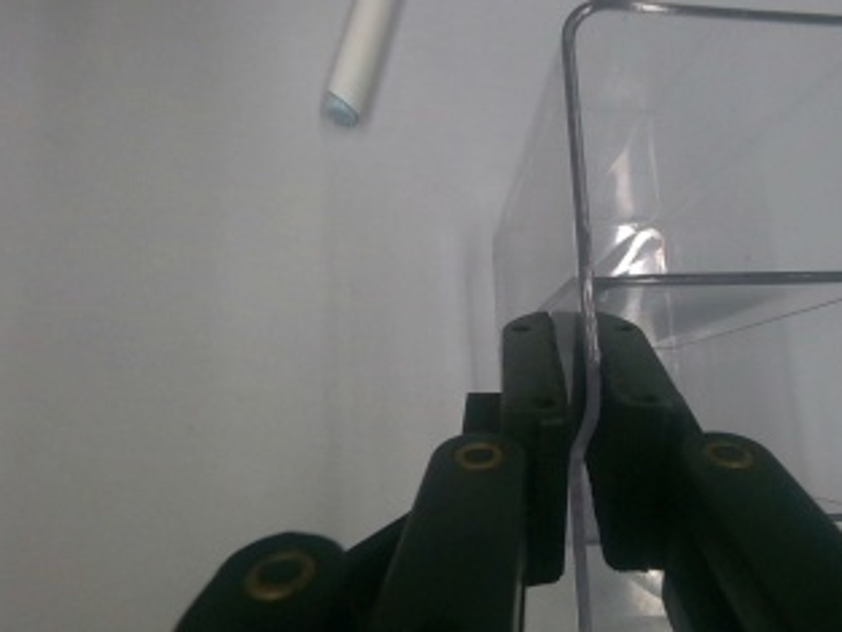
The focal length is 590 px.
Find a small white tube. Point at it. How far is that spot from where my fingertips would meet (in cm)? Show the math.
Where the fingertips would meet: pixel (549, 356), depth ~ 11.2 cm
Small white tube: pixel (361, 60), depth ~ 20.1 cm
Forward = object depth - fingertip depth = 20.1 - 11.2 = 8.9 cm
Right of the fingertips ~ -5.8 cm
Down from the fingertips ~ -9.7 cm
Total distance = sqrt(forward**2 + right**2 + down**2) = sqrt(8.9**2 + (-5.8)**2 + (-9.7)**2) = 14.4 cm
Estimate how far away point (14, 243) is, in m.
0.184
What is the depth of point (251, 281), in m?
0.192
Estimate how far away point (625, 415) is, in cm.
6.6
